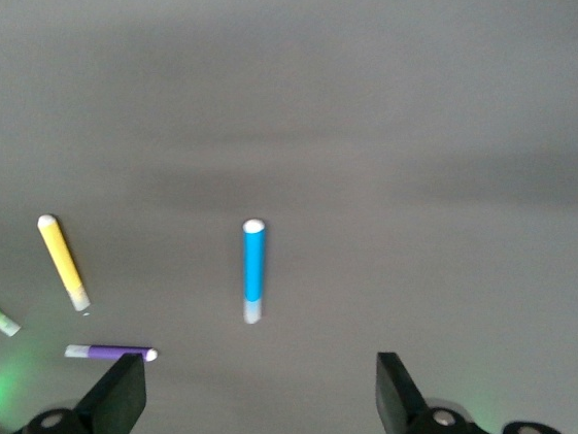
Work out how far the spot at pixel (11,74) is from the camera's viewpoint. No need to be exact.
301 millimeters
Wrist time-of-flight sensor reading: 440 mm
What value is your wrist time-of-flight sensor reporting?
My wrist time-of-flight sensor is reporting 440 mm.
Is the spot at pixel (503,320) nearer the camera than the spot at pixel (342,70) is? (Y/N)
N
What's the camera's distance to the spot at pixel (357,107)? No need to be exact.
281 millimeters
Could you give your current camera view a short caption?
Colorful markers on a grey surface
Tell me how far into the scene the blue marker located at (253,270) sits, measured from the camera. No need to be exact.
375 millimeters
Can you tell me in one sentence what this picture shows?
Several colorful marker-like sticks lie scattered on a plain grey surface, with two dark gripper fingers reaching in from the bottom of the view.
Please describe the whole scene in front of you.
I'm looking at a smooth grey surface with a few marker-like sticks spread over its left and middle areas, while the right side is mostly empty. The black fingers of my gripper show at the bottom left and bottom right, and there is a faint green glow near the lower corners.
